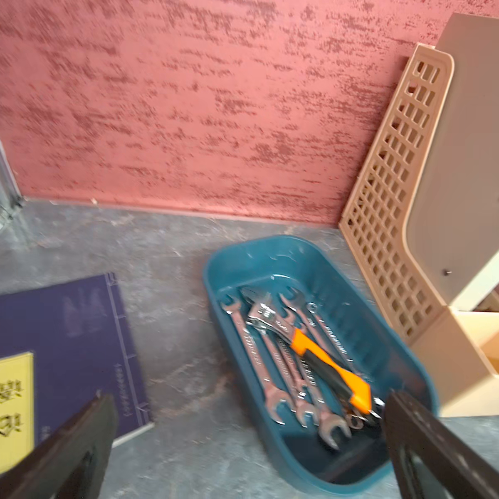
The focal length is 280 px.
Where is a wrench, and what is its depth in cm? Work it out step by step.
Pixel: (275, 396)
Edge pixels: (230, 297), (279, 404)
Span in the image = √((279 − 230)² + (404 − 297)²) = 118 px
Physical span ≈ 13.1 cm
Depth = focal length × physical span ÷ span in the image = 280 × 13.1 ÷ 118 = 31.1 cm
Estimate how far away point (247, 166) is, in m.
0.480
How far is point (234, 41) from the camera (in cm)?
37.1
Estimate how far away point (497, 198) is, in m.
0.252
